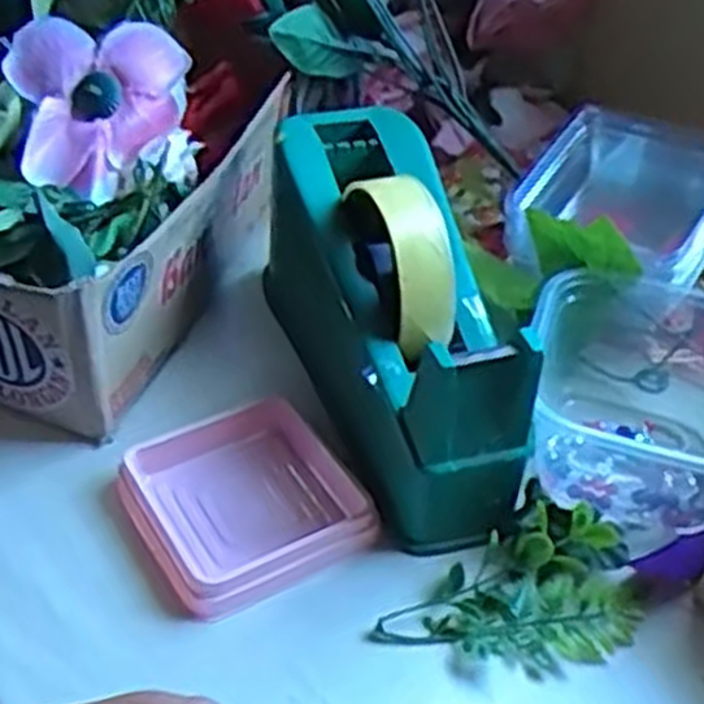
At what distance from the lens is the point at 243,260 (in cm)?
61.4

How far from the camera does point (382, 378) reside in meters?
0.449

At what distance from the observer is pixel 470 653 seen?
0.410 m

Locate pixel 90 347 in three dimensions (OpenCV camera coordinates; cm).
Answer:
(-11.6, -0.2, 45.5)

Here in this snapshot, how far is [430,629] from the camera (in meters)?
0.422

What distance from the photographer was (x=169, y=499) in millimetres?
466

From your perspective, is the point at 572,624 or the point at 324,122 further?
the point at 324,122

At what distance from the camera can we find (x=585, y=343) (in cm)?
54.8

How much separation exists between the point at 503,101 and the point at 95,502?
0.398 metres

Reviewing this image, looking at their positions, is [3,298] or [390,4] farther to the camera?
[390,4]

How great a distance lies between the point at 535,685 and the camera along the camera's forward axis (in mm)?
407

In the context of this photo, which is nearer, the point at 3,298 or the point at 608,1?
the point at 3,298

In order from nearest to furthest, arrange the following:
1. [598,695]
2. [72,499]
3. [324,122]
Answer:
[598,695] < [72,499] < [324,122]

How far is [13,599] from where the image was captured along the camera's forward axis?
0.441m

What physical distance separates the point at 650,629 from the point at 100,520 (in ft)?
0.791

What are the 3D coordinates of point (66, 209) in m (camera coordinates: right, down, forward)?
(-0.140, -0.070, 0.503)

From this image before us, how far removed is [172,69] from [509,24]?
24.7 cm

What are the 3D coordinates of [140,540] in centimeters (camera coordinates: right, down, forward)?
(-9.4, 8.4, 45.9)

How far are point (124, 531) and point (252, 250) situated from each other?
221 millimetres

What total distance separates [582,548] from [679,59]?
0.376 metres

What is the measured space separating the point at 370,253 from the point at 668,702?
0.225 metres

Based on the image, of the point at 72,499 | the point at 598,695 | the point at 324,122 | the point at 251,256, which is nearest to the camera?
the point at 598,695

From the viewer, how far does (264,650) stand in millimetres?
418
